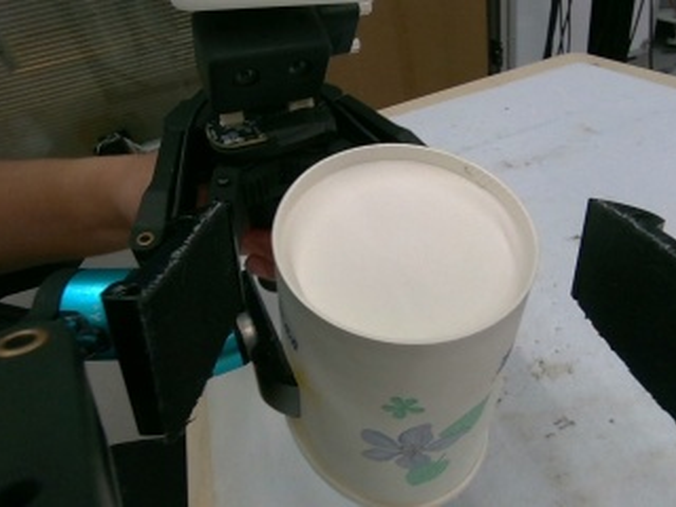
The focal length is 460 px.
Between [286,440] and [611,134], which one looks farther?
[611,134]

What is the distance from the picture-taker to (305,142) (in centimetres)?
17.9

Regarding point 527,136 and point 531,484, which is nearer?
point 531,484

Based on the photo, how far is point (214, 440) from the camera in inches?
9.63

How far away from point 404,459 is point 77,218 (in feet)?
0.90

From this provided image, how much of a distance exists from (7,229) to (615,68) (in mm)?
653

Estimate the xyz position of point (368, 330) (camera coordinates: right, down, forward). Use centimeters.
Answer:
(0.6, 1.4, 8.4)

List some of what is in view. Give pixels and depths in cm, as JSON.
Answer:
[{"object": "cup", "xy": [404, 243], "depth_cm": 9.6}]

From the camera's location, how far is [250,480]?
8.73 inches

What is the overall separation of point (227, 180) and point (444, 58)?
1.86 metres

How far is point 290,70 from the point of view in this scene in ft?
0.57

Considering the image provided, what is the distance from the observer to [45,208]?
0.985 feet

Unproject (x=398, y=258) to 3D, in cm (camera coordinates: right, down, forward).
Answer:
(1.3, 0.1, 9.4)

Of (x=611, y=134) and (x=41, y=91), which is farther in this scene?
(x=41, y=91)

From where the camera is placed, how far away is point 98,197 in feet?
0.96

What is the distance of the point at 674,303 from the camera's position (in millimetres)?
71

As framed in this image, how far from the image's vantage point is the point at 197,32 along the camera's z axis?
16.1cm

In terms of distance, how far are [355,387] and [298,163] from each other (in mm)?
113
